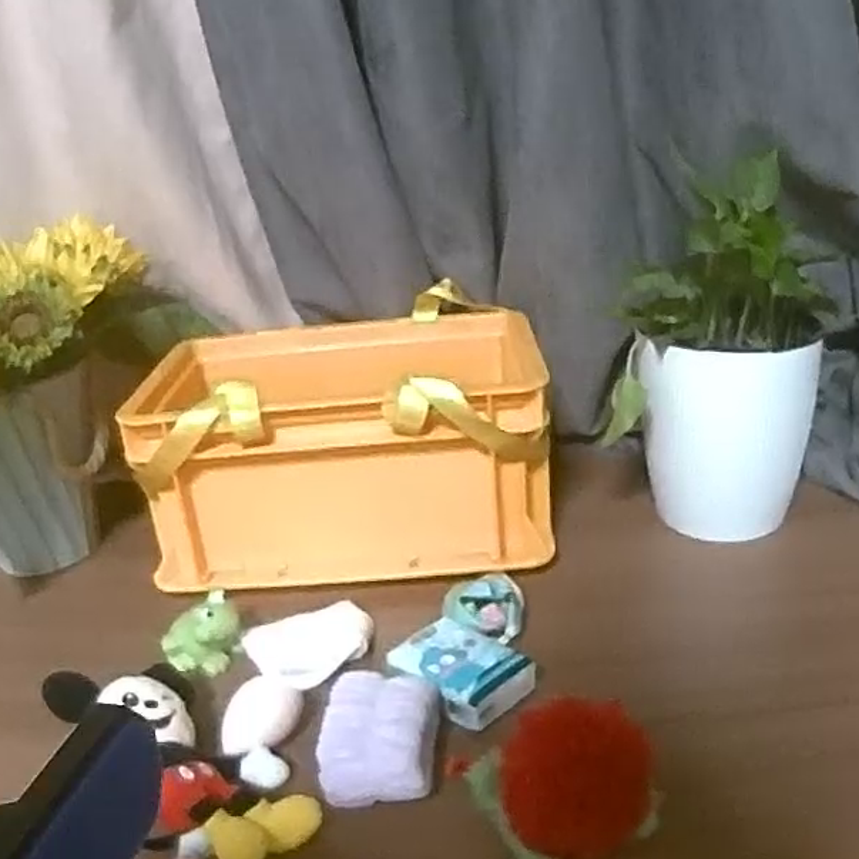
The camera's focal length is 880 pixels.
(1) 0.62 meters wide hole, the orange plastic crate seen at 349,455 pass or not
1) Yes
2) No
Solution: 1) Yes
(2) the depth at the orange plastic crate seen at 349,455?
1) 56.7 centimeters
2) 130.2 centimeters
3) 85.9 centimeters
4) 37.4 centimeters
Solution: 1) 56.7 centimeters
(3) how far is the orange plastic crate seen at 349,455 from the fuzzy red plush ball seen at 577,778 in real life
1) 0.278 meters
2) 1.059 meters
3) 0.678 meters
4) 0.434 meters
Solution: 1) 0.278 meters
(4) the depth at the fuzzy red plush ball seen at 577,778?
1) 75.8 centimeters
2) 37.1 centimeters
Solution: 2) 37.1 centimeters
